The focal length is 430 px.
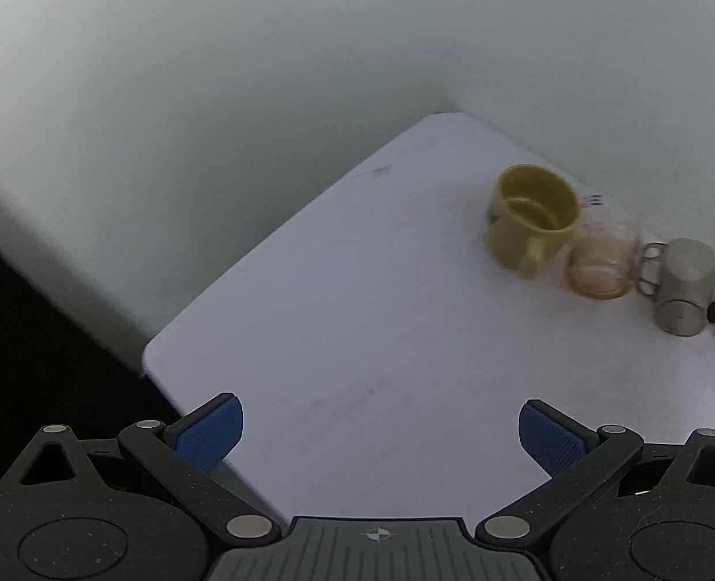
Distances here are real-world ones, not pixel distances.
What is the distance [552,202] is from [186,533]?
0.433 meters

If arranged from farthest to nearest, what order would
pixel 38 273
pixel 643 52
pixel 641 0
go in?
1. pixel 38 273
2. pixel 643 52
3. pixel 641 0

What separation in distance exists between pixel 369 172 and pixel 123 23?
434mm

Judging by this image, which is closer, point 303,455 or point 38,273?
point 303,455

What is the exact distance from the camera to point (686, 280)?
345 millimetres

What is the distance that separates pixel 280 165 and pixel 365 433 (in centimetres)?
66.6

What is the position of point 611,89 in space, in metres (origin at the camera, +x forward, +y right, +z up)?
(0.380, 0.274, 0.223)

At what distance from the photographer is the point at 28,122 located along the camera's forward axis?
18.01 inches

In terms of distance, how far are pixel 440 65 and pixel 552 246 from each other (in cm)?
31.7

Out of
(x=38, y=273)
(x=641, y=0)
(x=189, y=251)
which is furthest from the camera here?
(x=189, y=251)

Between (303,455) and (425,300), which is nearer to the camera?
(303,455)

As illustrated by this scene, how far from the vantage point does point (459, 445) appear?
33.7cm

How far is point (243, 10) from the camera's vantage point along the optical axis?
59.6cm

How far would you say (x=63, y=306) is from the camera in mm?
719

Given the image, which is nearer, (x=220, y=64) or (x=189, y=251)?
(x=220, y=64)

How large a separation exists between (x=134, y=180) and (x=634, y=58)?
30.14 inches

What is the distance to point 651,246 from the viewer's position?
41.9 centimetres

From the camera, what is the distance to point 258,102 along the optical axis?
2.497ft

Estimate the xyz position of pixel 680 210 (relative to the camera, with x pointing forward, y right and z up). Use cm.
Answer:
(40.4, 37.9, 9.7)

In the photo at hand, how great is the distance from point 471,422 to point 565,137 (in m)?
0.361

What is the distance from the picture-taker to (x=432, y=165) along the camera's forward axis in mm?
492

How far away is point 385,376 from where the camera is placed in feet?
1.209

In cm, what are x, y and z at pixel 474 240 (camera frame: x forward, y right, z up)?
(43.8, 12.1, 5.2)
